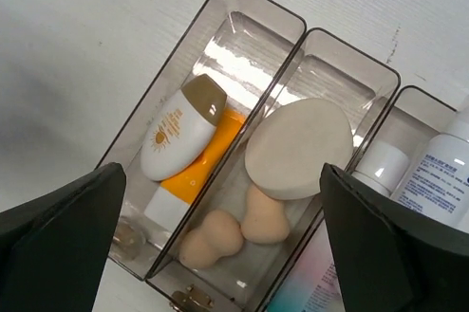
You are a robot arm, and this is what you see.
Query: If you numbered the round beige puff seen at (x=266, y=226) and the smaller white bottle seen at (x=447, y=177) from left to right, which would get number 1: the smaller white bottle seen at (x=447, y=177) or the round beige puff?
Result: The round beige puff.
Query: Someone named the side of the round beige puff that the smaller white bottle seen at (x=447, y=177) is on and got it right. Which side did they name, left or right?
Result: Right.
